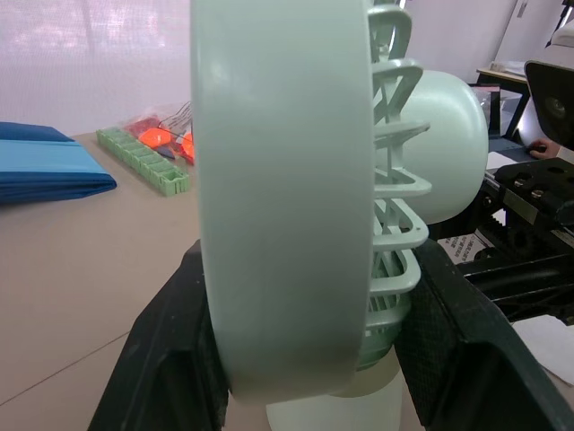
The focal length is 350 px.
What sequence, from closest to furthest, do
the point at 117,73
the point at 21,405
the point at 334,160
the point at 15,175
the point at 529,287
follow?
1. the point at 334,160
2. the point at 529,287
3. the point at 21,405
4. the point at 15,175
5. the point at 117,73

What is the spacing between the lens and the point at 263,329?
58mm

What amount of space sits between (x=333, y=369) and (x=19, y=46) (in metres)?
0.663

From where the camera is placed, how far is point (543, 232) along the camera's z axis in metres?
0.129

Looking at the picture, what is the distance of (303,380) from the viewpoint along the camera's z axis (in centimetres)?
6.7

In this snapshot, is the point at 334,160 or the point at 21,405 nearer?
the point at 334,160

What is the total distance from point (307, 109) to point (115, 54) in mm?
680

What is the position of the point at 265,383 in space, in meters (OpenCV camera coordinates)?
(-0.004, 0.032, 0.066)

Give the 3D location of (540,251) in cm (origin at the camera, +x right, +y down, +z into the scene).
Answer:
(9.8, 1.4, 13.3)

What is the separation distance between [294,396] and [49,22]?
665 mm

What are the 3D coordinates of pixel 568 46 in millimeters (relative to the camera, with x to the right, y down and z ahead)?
(97, -58, 119)

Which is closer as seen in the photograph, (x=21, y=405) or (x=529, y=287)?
(x=529, y=287)

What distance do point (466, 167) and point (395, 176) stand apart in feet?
0.179

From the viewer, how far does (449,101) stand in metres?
0.107

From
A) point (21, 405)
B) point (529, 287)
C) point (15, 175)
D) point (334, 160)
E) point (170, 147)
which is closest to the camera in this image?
point (334, 160)

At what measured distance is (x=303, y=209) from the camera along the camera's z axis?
55 mm

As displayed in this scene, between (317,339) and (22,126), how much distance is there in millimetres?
447

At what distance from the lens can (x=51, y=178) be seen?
0.340 metres

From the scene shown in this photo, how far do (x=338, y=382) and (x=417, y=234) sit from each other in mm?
33

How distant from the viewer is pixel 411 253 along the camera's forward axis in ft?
0.226

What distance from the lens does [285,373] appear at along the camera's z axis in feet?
0.211

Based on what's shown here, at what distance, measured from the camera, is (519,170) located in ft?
0.478

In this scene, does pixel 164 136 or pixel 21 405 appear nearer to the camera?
pixel 21 405
